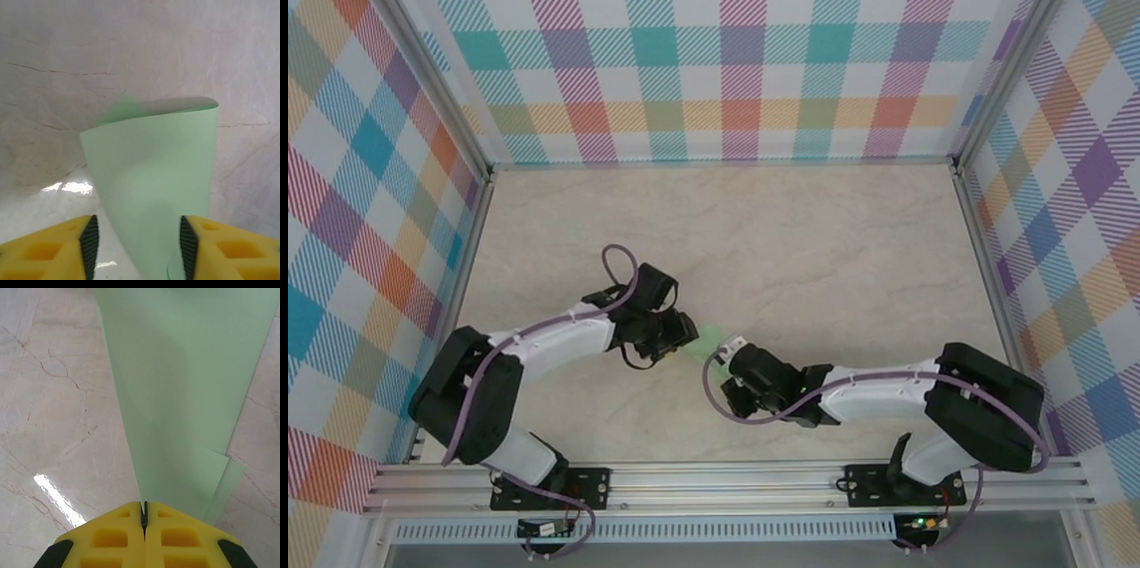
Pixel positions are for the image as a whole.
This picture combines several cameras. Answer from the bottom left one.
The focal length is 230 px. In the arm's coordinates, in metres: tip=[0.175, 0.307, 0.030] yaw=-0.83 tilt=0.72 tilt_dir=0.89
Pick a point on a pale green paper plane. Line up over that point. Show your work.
Pale green paper plane: pixel (184, 375)
Spot straight below the gripper: (150, 510)
Gap right in the image ≈ 0.020 m
Gap up in the image ≈ 0.070 m
Image right, in the arm's axes = (cos(yaw), sin(yaw)) = (cos(-0.83), sin(-0.83)) = (0.675, -0.738)
Image up, in the arm's axes = (-sin(yaw), cos(yaw)) = (0.738, 0.675)
Move = gap right × image right + gap up × image up = 0.020 × (0.675, -0.738) + 0.070 × (0.738, 0.675) = (0.065, 0.032) m
Goal = tip + move = (0.175, 0.307) + (0.065, 0.032) = (0.240, 0.339) m
Length of the move = √(0.065² + 0.032²) = 0.072 m
Lined up before the move (within 0.02 m)? 0.072 ≥ 0.02, so no
